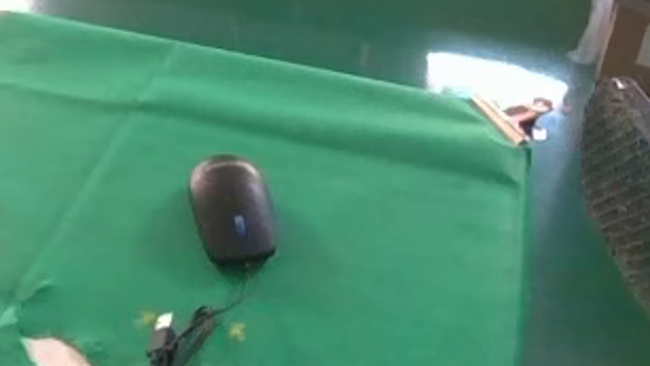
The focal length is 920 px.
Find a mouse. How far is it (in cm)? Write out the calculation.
Position in the image: (233, 208)
Endpoints: (217, 157), (249, 267)
Apparent span = √((249 - 217)² + (267 - 157)²) = 115 px
Actual span ≈ 8.7 cm
Distance from the camera = focal length · actual span / apparent span = 920 · 8.7 / 115 = 69.6 cm
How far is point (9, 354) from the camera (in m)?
0.590
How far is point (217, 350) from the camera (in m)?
0.600
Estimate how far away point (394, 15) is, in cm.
237.2
